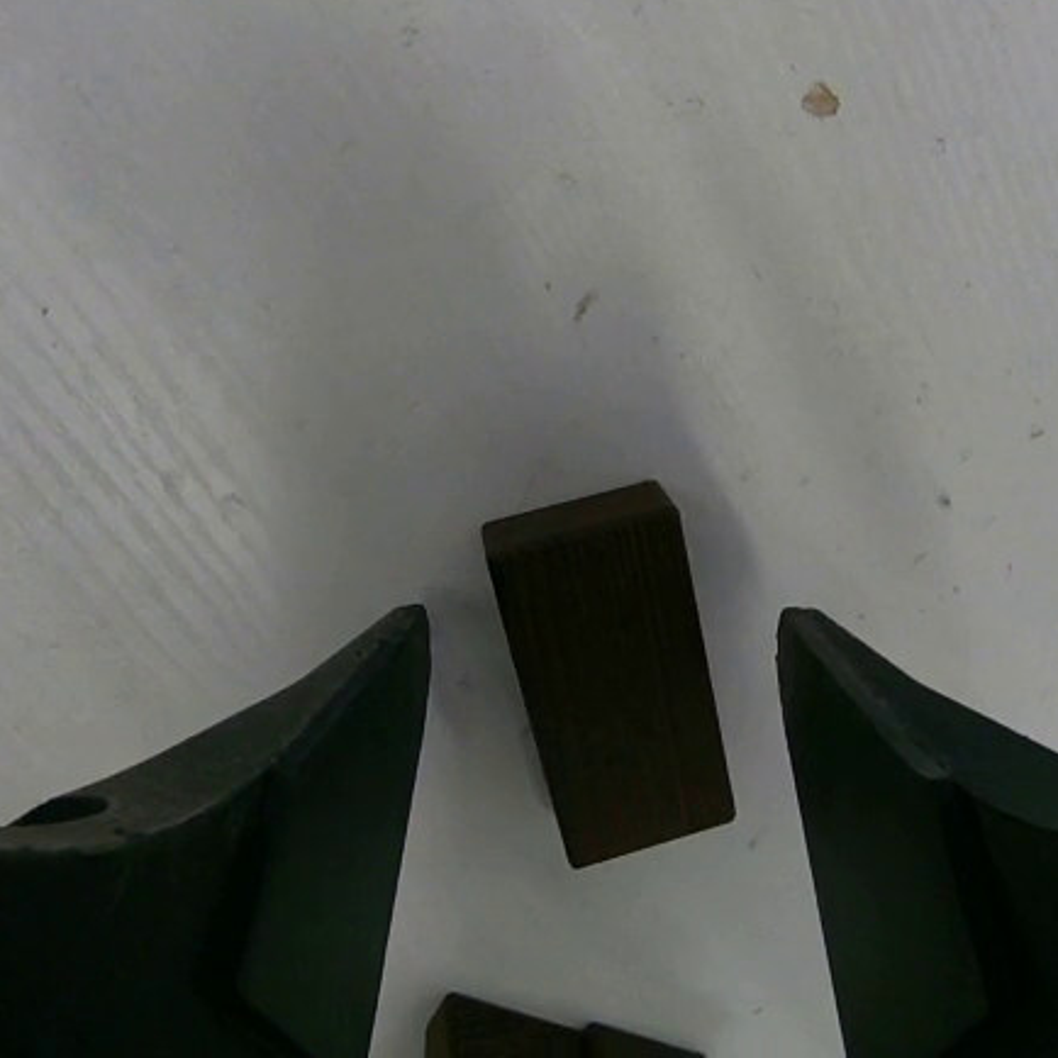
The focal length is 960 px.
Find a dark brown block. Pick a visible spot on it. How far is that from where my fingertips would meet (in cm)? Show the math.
Where the fingertips would meet: at (612, 603), depth: about 14.9 cm
Dark brown block: at (593, 588), depth: about 13.9 cm
Ahead = object depth - fingertip depth = 13.9 - 14.9 = -1.0 cm
Right of the fingertips: about -0.3 cm
Down from the fingertips: about -0.3 cm
Distance = sqrt(ahead^2 + right^2 + down^2) = sqrt((-1.0)^2 + (-0.3)^2 + (-0.3)^2) = 1.1 cm
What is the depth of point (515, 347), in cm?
14.8
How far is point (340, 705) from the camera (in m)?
0.102
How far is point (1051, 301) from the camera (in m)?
0.166
